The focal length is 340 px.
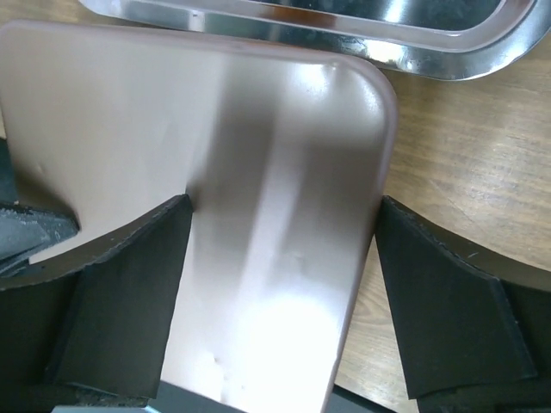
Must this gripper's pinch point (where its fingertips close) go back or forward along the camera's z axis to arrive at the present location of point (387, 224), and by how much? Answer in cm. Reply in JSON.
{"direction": "back", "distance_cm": 2.1}

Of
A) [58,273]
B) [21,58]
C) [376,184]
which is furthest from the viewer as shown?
[21,58]

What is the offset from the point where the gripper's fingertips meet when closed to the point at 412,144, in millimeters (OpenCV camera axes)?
(71, -51, 27)

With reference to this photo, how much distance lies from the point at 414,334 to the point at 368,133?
7.1 cm

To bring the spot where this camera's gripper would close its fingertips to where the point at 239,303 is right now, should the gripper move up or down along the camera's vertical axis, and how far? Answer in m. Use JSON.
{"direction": "down", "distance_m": 0.025}

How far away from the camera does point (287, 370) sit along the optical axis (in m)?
0.15

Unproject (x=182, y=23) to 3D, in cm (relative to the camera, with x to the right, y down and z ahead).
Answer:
(-5.6, -10.8, 19.5)

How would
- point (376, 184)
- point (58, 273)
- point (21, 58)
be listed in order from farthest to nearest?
point (21, 58), point (376, 184), point (58, 273)

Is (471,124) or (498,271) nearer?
(498,271)

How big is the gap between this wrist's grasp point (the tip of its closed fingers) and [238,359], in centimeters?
5.6

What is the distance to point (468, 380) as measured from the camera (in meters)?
0.08

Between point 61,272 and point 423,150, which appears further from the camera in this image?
point 423,150

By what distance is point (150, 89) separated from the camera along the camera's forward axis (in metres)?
0.14

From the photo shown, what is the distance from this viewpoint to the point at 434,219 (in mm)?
180

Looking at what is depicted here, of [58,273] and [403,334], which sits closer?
[58,273]

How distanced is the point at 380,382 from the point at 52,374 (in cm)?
18.6

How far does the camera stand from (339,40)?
16.7 cm

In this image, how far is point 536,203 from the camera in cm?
16.3

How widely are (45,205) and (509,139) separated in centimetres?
23.5

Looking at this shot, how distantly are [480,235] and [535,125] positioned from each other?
0.191 feet

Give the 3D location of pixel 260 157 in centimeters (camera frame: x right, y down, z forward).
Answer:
(-0.7, -2.0, 13.1)

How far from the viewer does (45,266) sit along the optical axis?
0.254 ft

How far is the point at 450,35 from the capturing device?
156 mm

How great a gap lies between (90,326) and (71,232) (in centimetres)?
10.3

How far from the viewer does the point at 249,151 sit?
13.2cm

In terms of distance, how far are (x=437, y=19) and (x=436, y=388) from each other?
0.16 metres

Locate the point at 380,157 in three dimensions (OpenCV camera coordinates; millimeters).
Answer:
(37, -19, 121)
